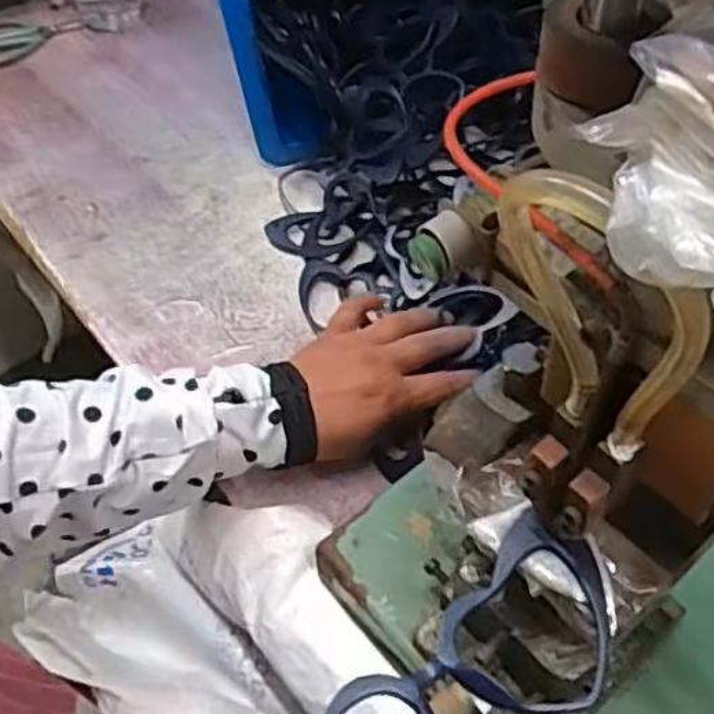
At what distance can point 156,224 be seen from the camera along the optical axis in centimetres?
69.9

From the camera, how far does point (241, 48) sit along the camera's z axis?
0.648 m

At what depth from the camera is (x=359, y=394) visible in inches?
20.16

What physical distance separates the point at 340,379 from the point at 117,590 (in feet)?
0.782

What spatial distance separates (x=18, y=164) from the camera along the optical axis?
0.756 metres

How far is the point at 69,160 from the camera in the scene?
0.759m

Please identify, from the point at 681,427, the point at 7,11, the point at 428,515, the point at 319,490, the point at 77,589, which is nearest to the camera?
the point at 681,427

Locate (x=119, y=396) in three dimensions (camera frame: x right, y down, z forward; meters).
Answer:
(-0.129, 0.021, 0.470)

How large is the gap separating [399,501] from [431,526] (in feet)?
0.080

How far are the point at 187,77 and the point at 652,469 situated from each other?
0.680m

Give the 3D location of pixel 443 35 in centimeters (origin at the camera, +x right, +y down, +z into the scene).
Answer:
(6.7, -25.0, 63.7)

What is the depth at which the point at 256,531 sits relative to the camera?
0.513 metres

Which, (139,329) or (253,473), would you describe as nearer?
(253,473)

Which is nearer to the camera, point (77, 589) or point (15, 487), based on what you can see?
point (15, 487)

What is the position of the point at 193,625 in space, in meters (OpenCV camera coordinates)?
(-0.107, 0.176, 0.578)

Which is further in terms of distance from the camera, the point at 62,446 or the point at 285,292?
the point at 285,292

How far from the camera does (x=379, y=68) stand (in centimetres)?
65.8

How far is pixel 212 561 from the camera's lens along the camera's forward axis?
1.728 ft

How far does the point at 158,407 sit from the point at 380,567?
14.8 centimetres

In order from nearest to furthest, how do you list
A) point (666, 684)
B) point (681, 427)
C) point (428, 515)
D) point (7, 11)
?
point (681, 427), point (666, 684), point (428, 515), point (7, 11)

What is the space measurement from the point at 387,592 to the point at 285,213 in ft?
1.156

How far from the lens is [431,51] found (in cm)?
63.9

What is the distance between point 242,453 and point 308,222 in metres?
0.251
